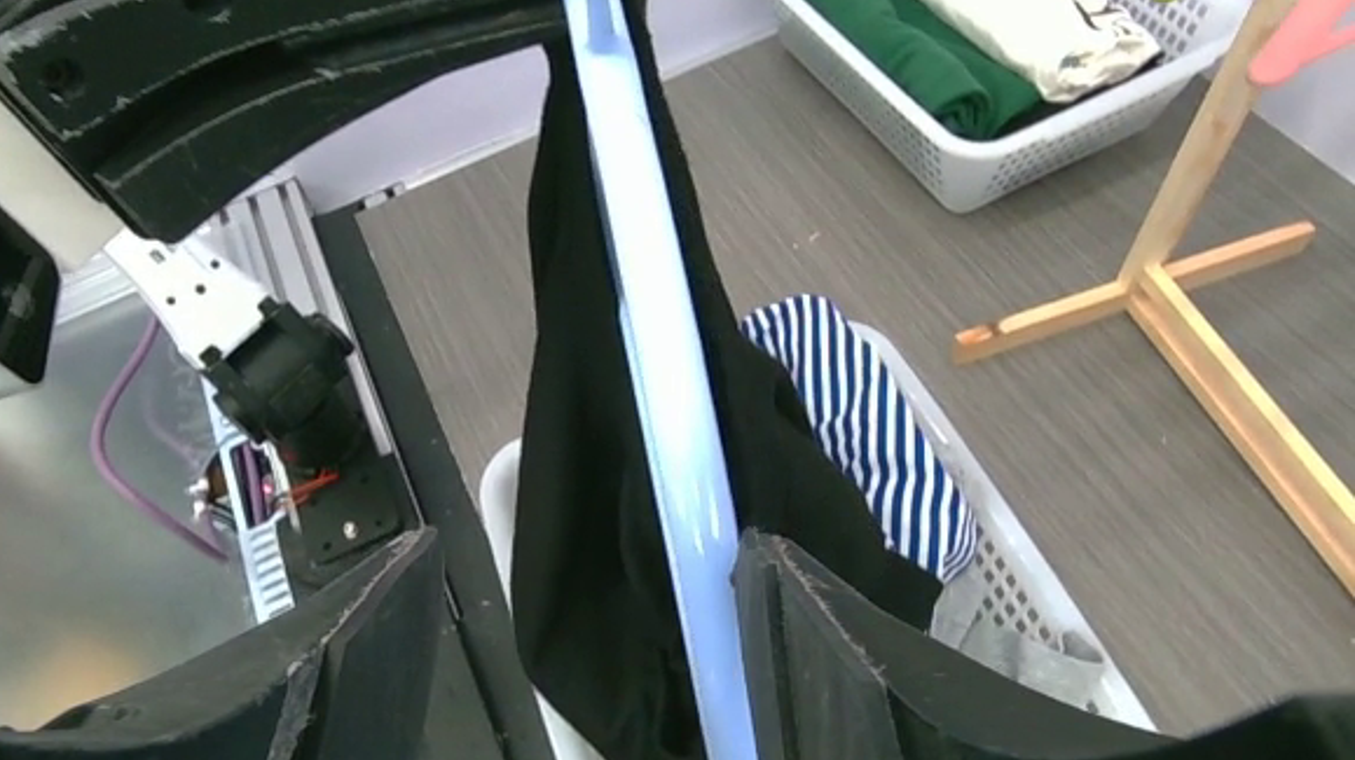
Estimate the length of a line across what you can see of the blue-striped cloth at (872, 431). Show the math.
Physical size ≈ 18.3 cm
Opposite edges: (784, 302), (964, 567)
Size in pixels = sqrt((964 - 784)^2 + (567 - 302)^2) = 320 px
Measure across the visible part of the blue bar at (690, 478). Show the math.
Physical size ≈ 1.3 cm
Opposite edges: (653, 486), (726, 472)
Size in pixels = sqrt((726 - 653)^2 + (486 - 472)^2) = 74 px
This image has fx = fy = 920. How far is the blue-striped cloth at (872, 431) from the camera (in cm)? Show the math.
Depth = focal length * physical size / size in pixels = 920 * 18.3 / 320 = 52.6 cm
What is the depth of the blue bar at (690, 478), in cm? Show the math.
Depth = focal length * physical size / size in pixels = 920 * 1.3 / 74 = 16.2 cm
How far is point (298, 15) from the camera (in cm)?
18.7
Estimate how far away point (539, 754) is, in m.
0.57
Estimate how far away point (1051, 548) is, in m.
0.58
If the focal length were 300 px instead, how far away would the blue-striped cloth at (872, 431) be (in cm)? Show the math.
Depth = focal length * physical size / size in pixels = 300 * 18.3 / 320 = 17.2 cm
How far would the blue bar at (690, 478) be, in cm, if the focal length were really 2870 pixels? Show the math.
Depth = focal length * physical size / size in pixels = 2870 * 1.3 / 74 = 50.4 cm
